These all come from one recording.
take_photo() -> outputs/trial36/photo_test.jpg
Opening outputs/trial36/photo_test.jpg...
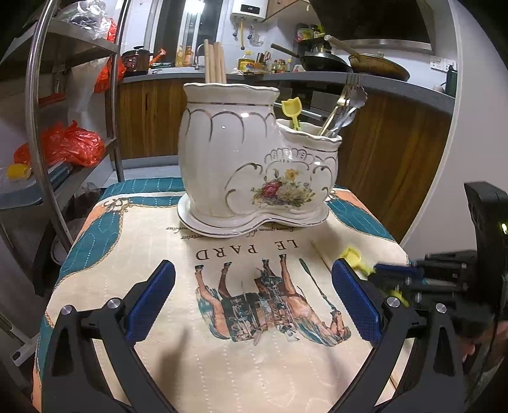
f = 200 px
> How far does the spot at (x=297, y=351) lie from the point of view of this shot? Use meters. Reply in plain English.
Approximately 0.112 m.
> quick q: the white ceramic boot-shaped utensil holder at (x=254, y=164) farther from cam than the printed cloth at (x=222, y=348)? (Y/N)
Y
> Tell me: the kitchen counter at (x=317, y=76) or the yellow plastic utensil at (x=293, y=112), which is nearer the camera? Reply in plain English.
Pretty sure it's the yellow plastic utensil.
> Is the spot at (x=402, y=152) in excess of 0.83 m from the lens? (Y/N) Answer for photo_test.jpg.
N
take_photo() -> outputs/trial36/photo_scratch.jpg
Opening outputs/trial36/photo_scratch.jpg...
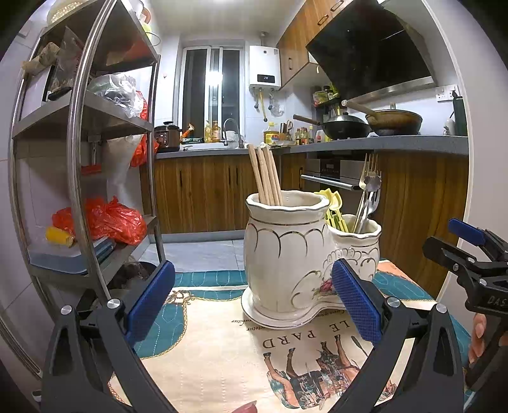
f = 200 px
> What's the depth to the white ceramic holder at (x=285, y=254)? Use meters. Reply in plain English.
Depth: 0.164 m.
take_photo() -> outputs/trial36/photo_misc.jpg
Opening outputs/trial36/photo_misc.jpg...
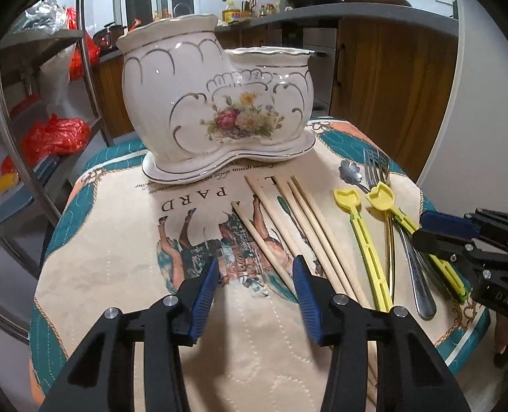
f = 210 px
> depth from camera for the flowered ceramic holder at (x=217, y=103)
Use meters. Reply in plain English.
Around 0.138 m.
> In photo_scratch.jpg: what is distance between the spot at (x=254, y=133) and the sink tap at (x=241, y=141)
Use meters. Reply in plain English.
It comes to 0.212 m.
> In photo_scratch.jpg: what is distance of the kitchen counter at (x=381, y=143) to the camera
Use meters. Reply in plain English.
Depth: 0.503 m.
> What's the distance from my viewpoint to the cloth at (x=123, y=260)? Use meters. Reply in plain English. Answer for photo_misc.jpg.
Roughly 0.133 m from the viewpoint.
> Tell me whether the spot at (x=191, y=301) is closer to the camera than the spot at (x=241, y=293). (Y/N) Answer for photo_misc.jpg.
Y
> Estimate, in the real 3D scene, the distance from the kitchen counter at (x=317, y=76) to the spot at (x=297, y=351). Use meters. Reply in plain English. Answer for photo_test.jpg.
It's about 0.830 m.
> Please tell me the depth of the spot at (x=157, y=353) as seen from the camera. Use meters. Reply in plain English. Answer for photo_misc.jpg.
0.048 m.
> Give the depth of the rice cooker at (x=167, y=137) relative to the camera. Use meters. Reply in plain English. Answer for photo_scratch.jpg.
1.506 m, roughly.
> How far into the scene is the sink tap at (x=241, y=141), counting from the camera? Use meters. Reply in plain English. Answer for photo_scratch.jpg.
Roughly 1.938 m from the viewpoint.
